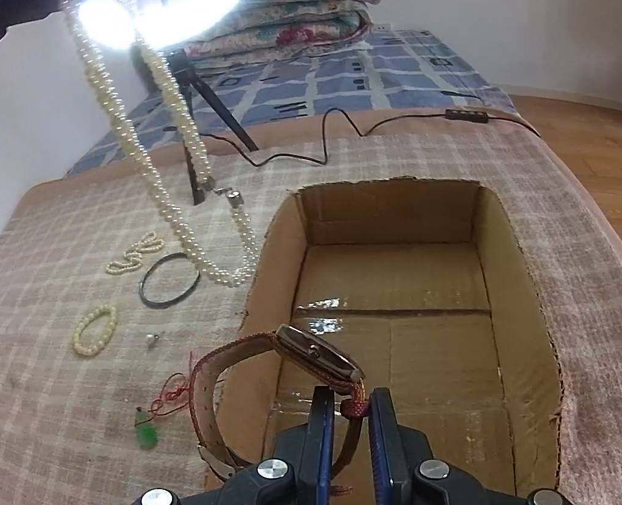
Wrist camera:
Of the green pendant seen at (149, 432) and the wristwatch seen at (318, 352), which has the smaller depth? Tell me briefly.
The wristwatch.
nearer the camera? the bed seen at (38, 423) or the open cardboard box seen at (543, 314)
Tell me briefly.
It looks like the open cardboard box is nearer.
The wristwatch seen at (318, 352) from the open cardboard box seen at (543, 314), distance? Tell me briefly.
Around 14.6cm, point to point.
